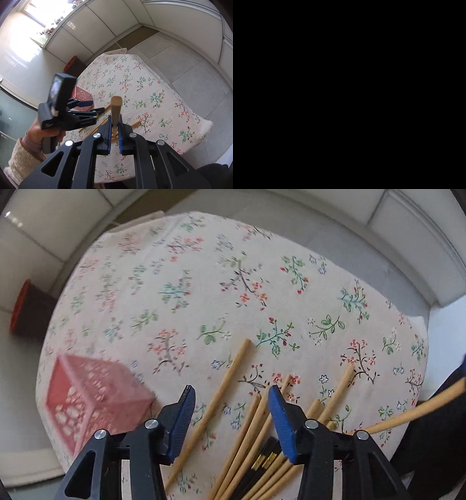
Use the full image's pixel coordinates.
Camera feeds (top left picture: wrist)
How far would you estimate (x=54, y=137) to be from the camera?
159 millimetres

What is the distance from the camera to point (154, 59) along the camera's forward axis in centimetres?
61.3

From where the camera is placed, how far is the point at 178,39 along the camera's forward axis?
0.521 metres

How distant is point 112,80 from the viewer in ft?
1.242

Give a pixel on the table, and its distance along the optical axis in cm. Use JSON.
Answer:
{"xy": [145, 90], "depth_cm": 26.5}

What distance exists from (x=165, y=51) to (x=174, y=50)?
80mm

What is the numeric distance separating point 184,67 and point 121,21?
0.956 meters

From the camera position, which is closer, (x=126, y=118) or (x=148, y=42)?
(x=126, y=118)

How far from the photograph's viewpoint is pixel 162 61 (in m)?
0.564

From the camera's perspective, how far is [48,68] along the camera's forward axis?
2.662ft

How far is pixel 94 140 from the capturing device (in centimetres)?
7.2

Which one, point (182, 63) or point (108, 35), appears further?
point (108, 35)

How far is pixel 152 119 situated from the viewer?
21.7cm

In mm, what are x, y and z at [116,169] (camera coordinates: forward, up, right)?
(201, -216, 4)

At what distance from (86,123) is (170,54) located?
72.2 cm

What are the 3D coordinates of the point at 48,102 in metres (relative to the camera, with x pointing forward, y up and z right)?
(0.175, -0.015, -0.163)

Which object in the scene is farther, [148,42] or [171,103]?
[148,42]

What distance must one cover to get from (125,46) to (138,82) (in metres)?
0.826
